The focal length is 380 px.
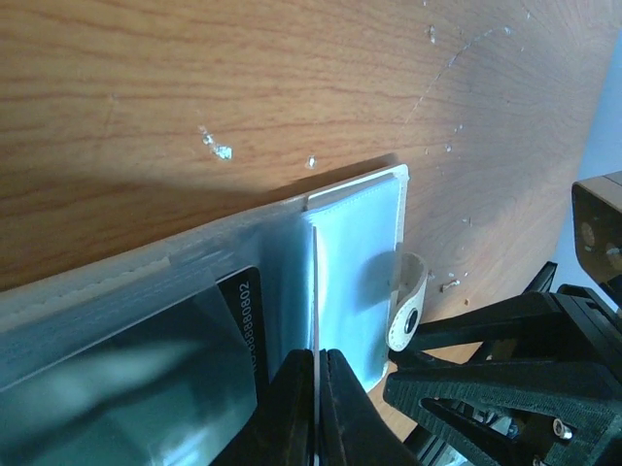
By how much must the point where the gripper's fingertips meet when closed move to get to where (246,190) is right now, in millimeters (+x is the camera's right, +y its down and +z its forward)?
(-17, -46, 1)

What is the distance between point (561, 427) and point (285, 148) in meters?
0.14

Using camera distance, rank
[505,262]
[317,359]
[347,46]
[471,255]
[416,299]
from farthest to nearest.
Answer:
[505,262]
[471,255]
[416,299]
[347,46]
[317,359]

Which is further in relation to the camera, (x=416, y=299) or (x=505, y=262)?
(x=505, y=262)

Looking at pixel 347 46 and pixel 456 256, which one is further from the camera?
pixel 456 256

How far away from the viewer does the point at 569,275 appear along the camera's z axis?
662mm

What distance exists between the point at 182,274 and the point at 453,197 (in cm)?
16.8

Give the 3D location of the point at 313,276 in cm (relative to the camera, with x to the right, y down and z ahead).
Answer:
(0.2, 1.3, 11.6)

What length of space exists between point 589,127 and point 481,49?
0.49 meters

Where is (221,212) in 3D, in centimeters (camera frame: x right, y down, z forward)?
(-2.1, -0.5, 9.2)

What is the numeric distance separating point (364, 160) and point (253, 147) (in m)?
0.05

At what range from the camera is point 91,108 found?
65mm

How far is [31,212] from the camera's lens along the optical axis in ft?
0.20

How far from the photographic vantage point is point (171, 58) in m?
0.07

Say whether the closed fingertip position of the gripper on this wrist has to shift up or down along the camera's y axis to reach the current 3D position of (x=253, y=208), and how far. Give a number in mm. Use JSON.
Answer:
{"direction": "up", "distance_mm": 42}

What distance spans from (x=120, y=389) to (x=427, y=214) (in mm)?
153

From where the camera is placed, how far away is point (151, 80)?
7.1cm

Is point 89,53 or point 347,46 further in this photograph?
point 347,46

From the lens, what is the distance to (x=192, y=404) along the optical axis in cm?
8.8

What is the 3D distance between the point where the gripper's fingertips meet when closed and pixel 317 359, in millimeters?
9

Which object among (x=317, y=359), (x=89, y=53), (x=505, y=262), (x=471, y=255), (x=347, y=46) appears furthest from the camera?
(x=505, y=262)

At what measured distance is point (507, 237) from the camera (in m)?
0.33

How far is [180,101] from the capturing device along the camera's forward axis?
0.08 metres

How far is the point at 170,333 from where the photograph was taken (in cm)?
7.8

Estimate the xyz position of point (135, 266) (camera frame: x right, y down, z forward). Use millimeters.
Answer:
(-34, 6, 74)

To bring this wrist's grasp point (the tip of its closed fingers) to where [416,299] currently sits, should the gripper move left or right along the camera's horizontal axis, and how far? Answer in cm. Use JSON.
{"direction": "right", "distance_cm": 4.0}
